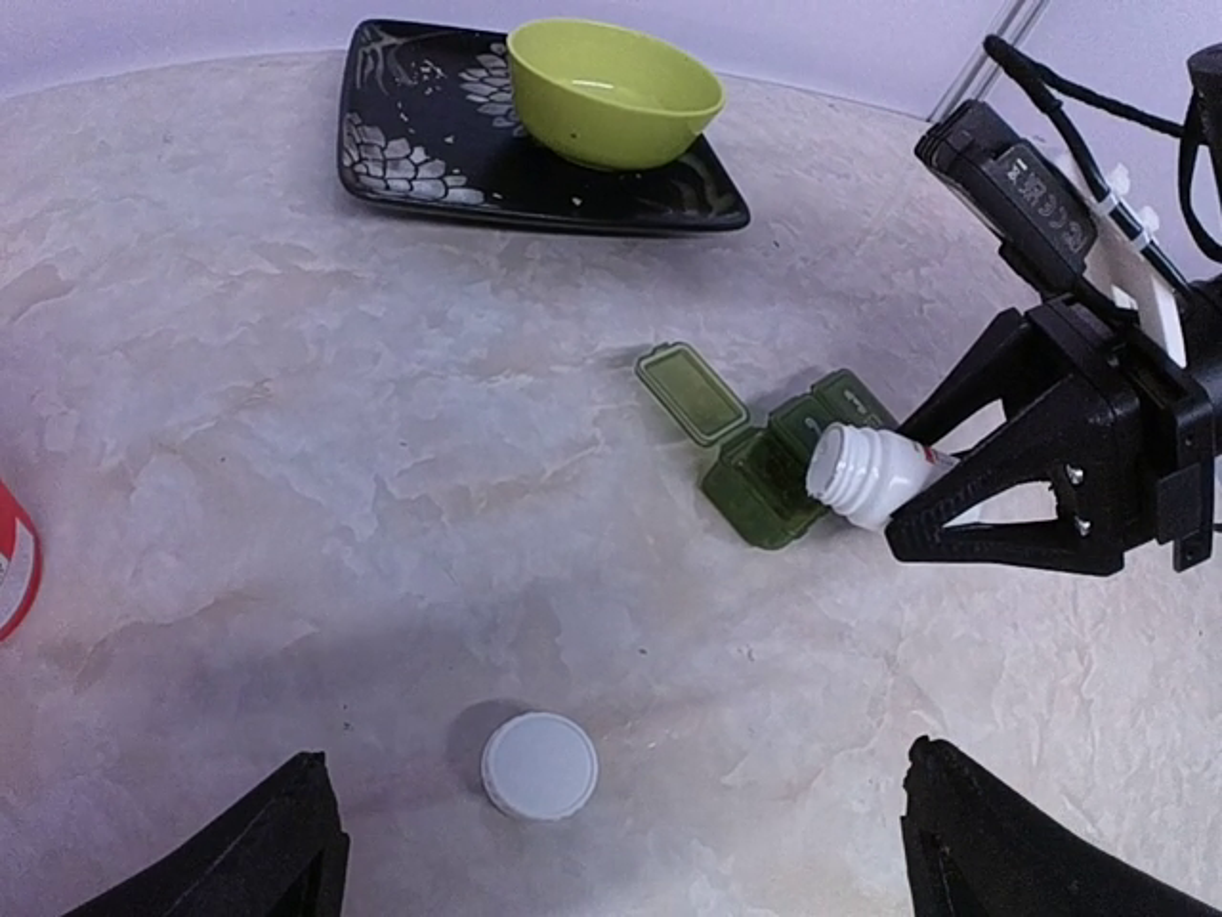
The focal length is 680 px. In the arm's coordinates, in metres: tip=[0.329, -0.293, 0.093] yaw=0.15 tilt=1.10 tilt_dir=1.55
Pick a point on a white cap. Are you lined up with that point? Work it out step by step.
White cap: at (541, 759)
Going straight down, the gripper lands at: (520, 828)
Error right in the picture: about 0.003 m
Error up in the picture: about 0.018 m
Picture right, in the arm's axes = (cos(yaw), sin(yaw)) = (cos(0.15), sin(0.15)) = (0.989, 0.149)
Picture up, in the arm's axes = (-sin(yaw), cos(yaw)) = (-0.149, 0.989)
Move = error right * picture right + error up * picture up = 0.003 * (0.989, 0.149) + 0.018 * (-0.149, 0.989) = (0.000, 0.018) m
New position = tip + move = (0.329, -0.293) + (0.000, 0.018) = (0.329, -0.275) m
Distance to move = sqrt(0.000^2 + 0.018^2) = 0.018 m
Lined up (within 0.02 m)? 0.018 < 0.02, so yes
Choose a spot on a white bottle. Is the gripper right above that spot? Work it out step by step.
White bottle: at (867, 472)
Going straight down, the gripper lands at: (520, 828)
Error right in the picture: about 0.093 m
Error up in the picture: about 0.097 m
Picture right, in the arm's axes = (cos(yaw), sin(yaw)) = (cos(0.15), sin(0.15)) = (0.989, 0.149)
Picture up, in the arm's axes = (-sin(yaw), cos(yaw)) = (-0.149, 0.989)
Move = error right * picture right + error up * picture up = 0.093 * (0.989, 0.149) + 0.097 * (-0.149, 0.989) = (0.078, 0.110) m
New position = tip + move = (0.329, -0.293) + (0.078, 0.110) = (0.407, -0.183) m
Distance to move = sqrt(0.078^2 + 0.110^2) = 0.135 m
Lined up (within 0.02 m)? 0.135 >= 0.02, so no
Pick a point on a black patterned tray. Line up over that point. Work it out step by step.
Black patterned tray: at (434, 142)
Going straight down, the gripper lands at: (520, 828)
Error right in the picture: about -0.066 m
Error up in the picture: about 0.284 m
Picture right, in the arm's axes = (cos(yaw), sin(yaw)) = (cos(0.15), sin(0.15)) = (0.989, 0.149)
Picture up, in the arm's axes = (-sin(yaw), cos(yaw)) = (-0.149, 0.989)
Move = error right * picture right + error up * picture up = -0.066 * (0.989, 0.149) + 0.284 * (-0.149, 0.989) = (-0.108, 0.271) m
New position = tip + move = (0.329, -0.293) + (-0.108, 0.271) = (0.221, -0.022) m
Distance to move = sqrt((-0.108)^2 + 0.271^2) = 0.292 m
Lined up before the move (within 0.02 m)? 0.292 >= 0.02, so no
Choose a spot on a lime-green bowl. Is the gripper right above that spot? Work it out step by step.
Lime-green bowl: at (600, 67)
Going straight down, the gripper lands at: (520, 828)
Error right in the picture: about 0.009 m
Error up in the picture: about 0.360 m
Picture right, in the arm's axes = (cos(yaw), sin(yaw)) = (cos(0.15), sin(0.15)) = (0.989, 0.149)
Picture up, in the arm's axes = (-sin(yaw), cos(yaw)) = (-0.149, 0.989)
Move = error right * picture right + error up * picture up = 0.009 * (0.989, 0.149) + 0.360 * (-0.149, 0.989) = (-0.045, 0.357) m
New position = tip + move = (0.329, -0.293) + (-0.045, 0.357) = (0.284, 0.064) m
Distance to move = sqrt((-0.045)^2 + 0.357^2) = 0.360 m
Lined up (within 0.02 m)? 0.360 >= 0.02, so no
